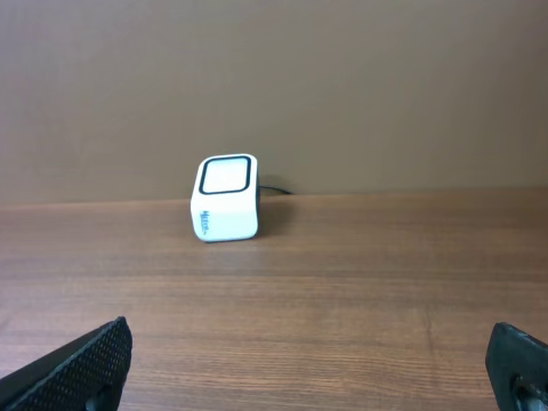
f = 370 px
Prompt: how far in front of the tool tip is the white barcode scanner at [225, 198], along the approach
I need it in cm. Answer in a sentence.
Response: Ignoring sideways offset, the white barcode scanner at [225, 198] is ahead of the fingertips along the gripper's pointing direction by 39.0 cm.

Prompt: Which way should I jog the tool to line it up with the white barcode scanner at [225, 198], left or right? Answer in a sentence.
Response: With respect to the fingers, the white barcode scanner at [225, 198] is located on the left.

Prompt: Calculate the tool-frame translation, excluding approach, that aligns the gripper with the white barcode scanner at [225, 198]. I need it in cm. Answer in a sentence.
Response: The sideways and vertical offset from the gripper's axis to the white barcode scanner at [225, 198] is 11.7 cm to the left and 13.1 cm down.

